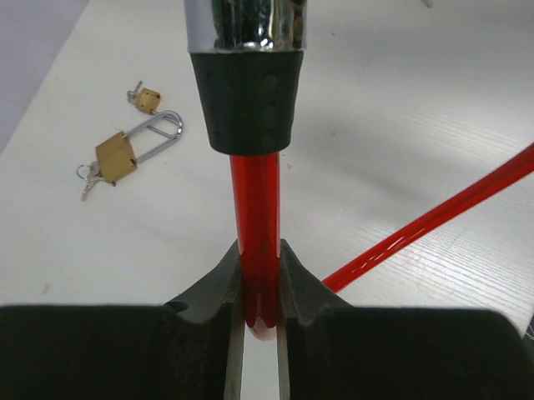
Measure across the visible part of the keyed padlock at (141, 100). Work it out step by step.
True size ≈ 2.9 cm
Endpoints: (137, 107), (149, 89)
Size in the image = sqrt((149 - 137)^2 + (107 - 89)^2) = 22 px
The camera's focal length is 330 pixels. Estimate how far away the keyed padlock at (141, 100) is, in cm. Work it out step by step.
Distance = focal length * true size / size in the image = 330 * 2.9 / 22 = 43.5 cm
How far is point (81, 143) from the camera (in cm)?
45.9
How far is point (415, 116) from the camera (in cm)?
34.5
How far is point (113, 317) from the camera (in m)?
0.034
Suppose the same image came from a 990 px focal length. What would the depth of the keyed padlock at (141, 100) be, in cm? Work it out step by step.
Distance = focal length * true size / size in the image = 990 * 2.9 / 22 = 130.5 cm
